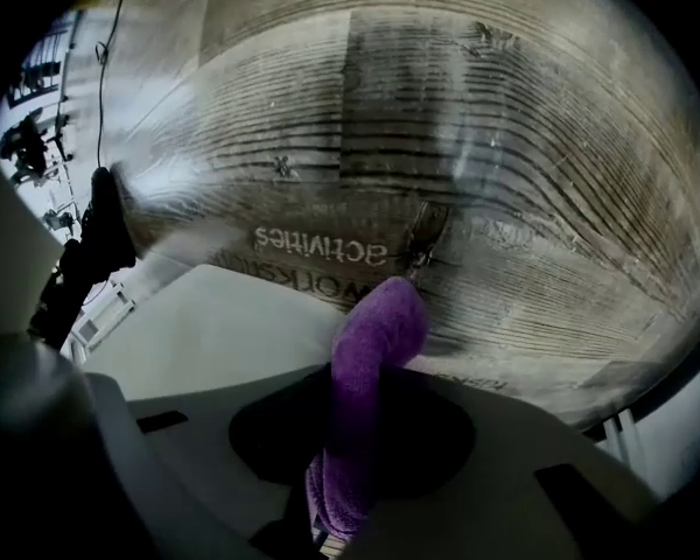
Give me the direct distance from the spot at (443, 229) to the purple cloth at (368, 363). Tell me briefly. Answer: roughly 7.4 cm
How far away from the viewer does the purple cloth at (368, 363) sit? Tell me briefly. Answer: About 6.9 cm from the camera.
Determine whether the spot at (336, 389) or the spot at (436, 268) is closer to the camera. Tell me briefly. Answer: The spot at (336, 389), it seems.
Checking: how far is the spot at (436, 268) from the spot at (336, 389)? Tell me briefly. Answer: approx 8.1 cm
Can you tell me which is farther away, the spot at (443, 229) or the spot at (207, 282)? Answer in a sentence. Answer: The spot at (207, 282), it's more distant.
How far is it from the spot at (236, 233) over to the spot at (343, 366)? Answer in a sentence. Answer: It's about 13.0 cm.
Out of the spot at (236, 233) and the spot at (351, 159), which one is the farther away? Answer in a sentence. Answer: That would be the spot at (236, 233).
